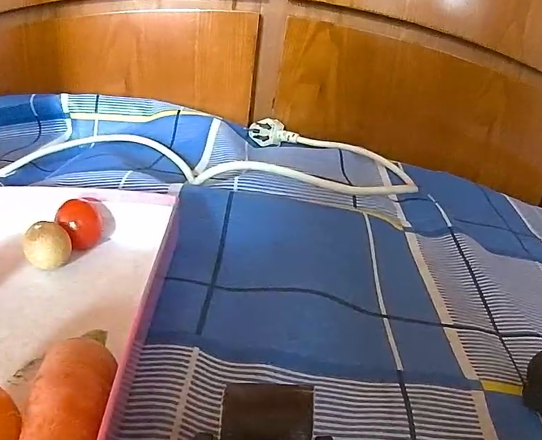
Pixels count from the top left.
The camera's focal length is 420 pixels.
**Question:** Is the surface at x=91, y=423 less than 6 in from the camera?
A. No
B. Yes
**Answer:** B

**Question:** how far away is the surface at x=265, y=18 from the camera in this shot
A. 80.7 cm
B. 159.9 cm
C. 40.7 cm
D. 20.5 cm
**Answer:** C

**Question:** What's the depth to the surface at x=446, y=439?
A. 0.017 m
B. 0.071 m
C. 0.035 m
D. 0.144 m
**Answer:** D

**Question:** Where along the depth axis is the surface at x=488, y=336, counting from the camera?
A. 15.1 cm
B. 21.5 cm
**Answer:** B

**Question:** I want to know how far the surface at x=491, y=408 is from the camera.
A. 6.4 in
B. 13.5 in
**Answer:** A

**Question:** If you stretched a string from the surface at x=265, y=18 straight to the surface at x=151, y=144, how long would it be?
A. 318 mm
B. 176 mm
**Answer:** B

